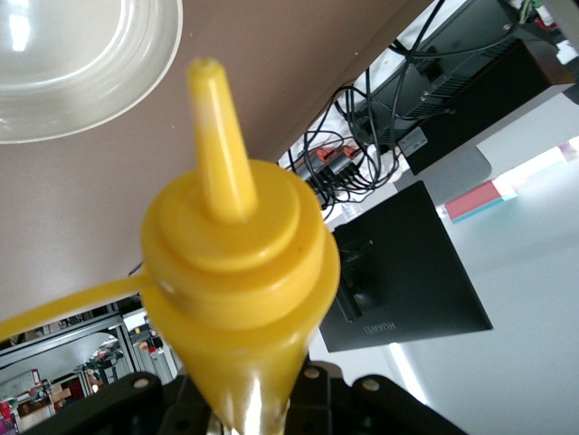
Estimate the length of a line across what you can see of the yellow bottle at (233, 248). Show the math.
Actual size ≈ 4.5 cm
Edge pixels: (143, 221), (337, 280)
Size in pixels = √((337 - 143)² + (280 - 221)²) = 203 px
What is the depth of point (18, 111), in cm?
25.6
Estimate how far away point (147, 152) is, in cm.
40.7
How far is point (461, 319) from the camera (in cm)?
71.5
